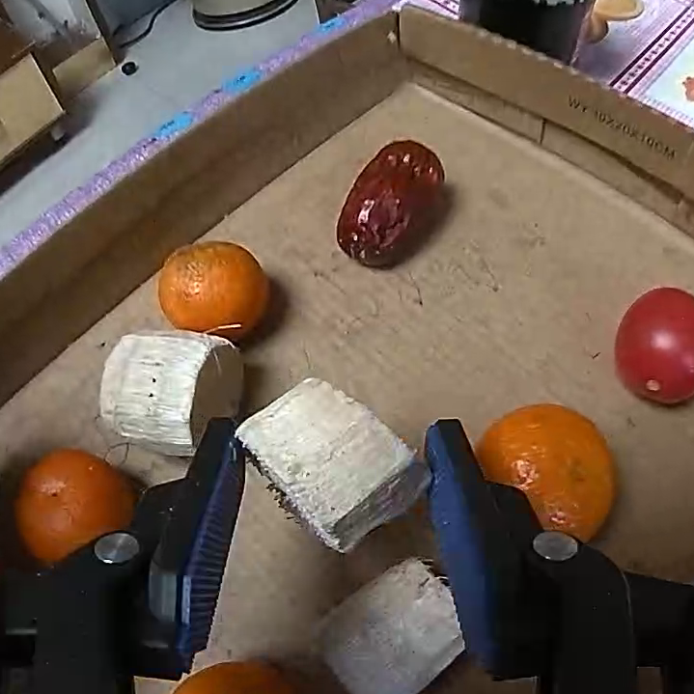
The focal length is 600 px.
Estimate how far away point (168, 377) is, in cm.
14.3
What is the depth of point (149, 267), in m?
0.205
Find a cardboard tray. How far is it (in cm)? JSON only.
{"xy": [624, 145], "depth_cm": 18.1}
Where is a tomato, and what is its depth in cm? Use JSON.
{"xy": [665, 345], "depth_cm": 13.7}
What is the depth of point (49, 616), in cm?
6.1
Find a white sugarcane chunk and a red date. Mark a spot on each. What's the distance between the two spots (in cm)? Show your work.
White sugarcane chunk: pixel (330, 458), depth: about 10.2 cm
Red date: pixel (393, 217), depth: about 17.9 cm
Difference in the image plane: about 5.4 cm
Depth difference = 17.9 - 10.2 = 7.7 cm
Straight-line distance = sqrt(difference in the image plane^2 + depth difference^2) = sqrt(5.4^2 + 7.7^2) = 9.4 cm
